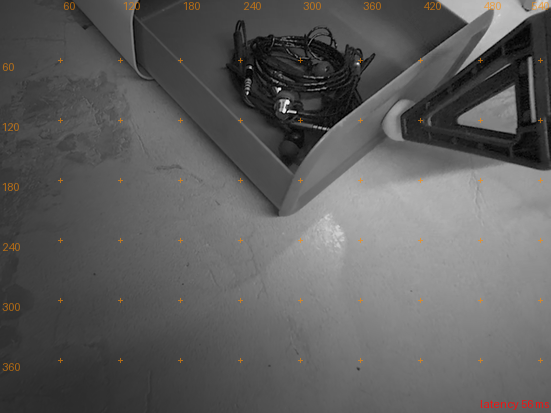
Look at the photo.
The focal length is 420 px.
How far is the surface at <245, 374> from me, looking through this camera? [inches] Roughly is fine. The depth is 9 inches.
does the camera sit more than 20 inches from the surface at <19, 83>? nope
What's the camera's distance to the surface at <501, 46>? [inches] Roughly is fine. Maybe 9 inches.
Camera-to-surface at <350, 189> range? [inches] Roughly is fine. 12 inches or so.
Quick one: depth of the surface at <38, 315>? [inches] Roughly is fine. 8 inches or so.
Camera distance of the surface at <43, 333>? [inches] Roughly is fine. It's about 8 inches away.
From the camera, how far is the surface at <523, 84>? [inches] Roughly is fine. The surface at <523, 84> sits about 9 inches away.
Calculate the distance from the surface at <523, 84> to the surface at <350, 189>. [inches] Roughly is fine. About 4 inches apart.
